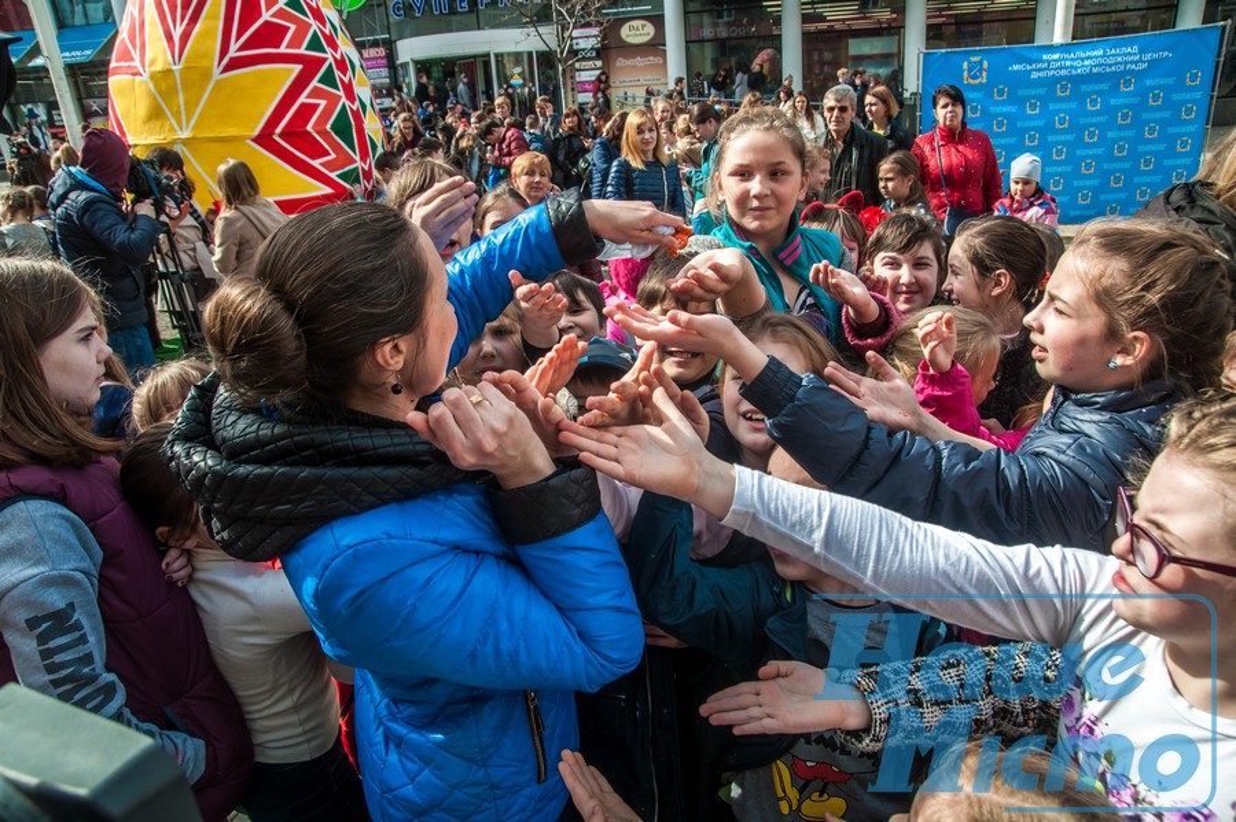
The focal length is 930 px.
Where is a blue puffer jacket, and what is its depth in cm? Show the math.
Location: (964, 473)
Opposite edges: (771, 432), (1146, 461)
Size in the image = sqrt((1146 - 771)**2 + (461 - 432)**2) = 376 px
Actual size ~ 48.2 cm
Distance = focal length * actual size / size in the image = 930 * 48.2 / 376 = 119.2 cm
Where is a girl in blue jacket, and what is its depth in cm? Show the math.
Location: (1078, 444)
Opposite edges: (782, 444), (1222, 345)
Size in the image = sqrt((1222 - 782)**2 + (444 - 345)**2) = 451 px
Actual size ~ 58.6 cm
Distance = focal length * actual size / size in the image = 930 * 58.6 / 451 = 120.8 cm
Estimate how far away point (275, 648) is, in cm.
129.8
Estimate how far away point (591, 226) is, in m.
1.380
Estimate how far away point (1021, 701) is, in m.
1.143
